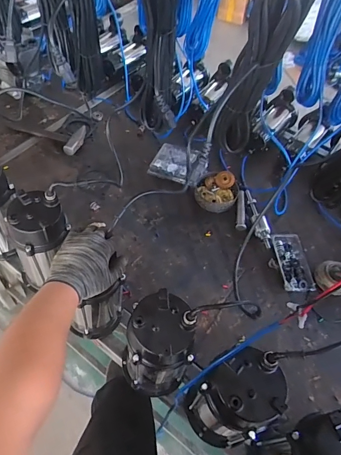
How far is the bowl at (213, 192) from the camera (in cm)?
108.2
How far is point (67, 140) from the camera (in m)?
1.173
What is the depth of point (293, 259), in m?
0.938
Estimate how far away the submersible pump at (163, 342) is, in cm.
66.7
